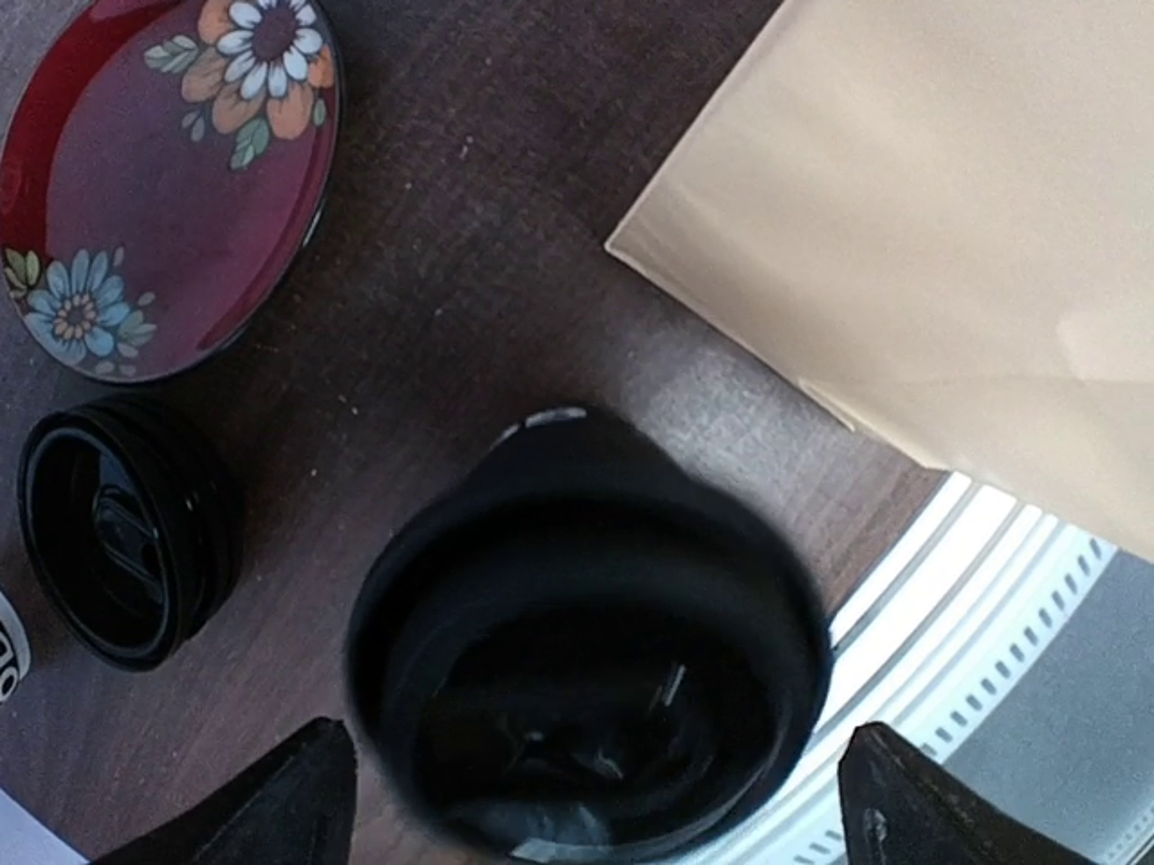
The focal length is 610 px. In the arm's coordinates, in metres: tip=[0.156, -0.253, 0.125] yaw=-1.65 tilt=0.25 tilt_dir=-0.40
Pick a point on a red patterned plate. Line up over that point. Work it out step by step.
Red patterned plate: pixel (166, 163)
Spot straight below the gripper: (571, 541)
Error right in the image ≈ -0.144 m
Error up in the image ≈ 0.138 m
Image right, in the arm's axes = (cos(yaw), sin(yaw)) = (cos(-1.65), sin(-1.65)) = (-0.079, -0.997)
Image up, in the arm's axes = (-sin(yaw), cos(yaw)) = (0.997, -0.079)
Move = error right * image right + error up * image up = -0.144 * (-0.079, -0.997) + 0.138 * (0.997, -0.079) = (0.149, 0.133) m
Goal = tip + move = (0.156, -0.253) + (0.149, 0.133) = (0.305, -0.120) m
Length of the move = sqrt(0.149^2 + 0.133^2) = 0.200 m
Lined up already (within 0.02 m)? 0.200 >= 0.02, so no
